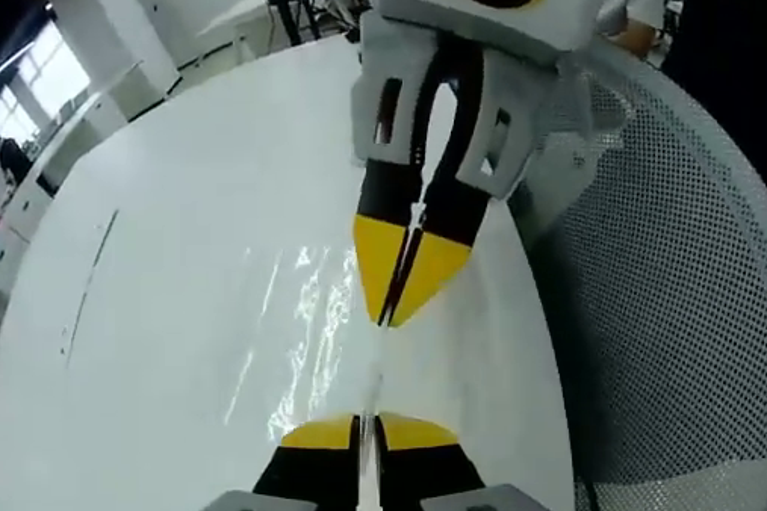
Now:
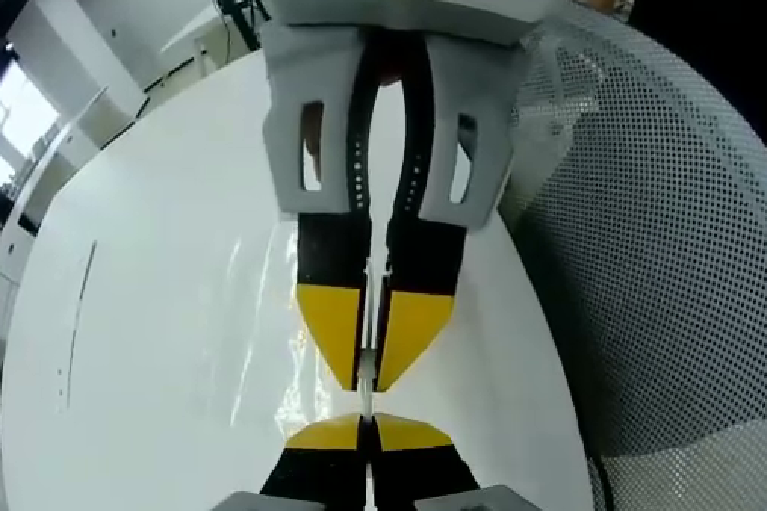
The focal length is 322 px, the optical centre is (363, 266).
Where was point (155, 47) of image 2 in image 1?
[194, 28]
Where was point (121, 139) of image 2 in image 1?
[151, 114]
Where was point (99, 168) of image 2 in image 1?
[127, 137]
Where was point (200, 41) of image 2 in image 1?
[241, 28]
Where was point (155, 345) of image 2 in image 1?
[166, 316]
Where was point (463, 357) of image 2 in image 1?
[470, 364]
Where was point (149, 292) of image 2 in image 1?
[166, 264]
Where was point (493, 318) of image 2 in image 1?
[503, 331]
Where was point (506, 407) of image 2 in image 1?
[504, 416]
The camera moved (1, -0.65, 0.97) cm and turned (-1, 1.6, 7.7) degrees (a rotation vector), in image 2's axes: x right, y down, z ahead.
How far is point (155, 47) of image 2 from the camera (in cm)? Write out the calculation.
Match in image 1: (194, 28)
Lens distortion: too large to triangulate
Estimated depth ≈ 286.1 cm
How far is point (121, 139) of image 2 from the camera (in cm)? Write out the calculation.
Match in image 1: (151, 114)
Lens distortion: too large to triangulate
Estimated depth ≈ 65.3 cm
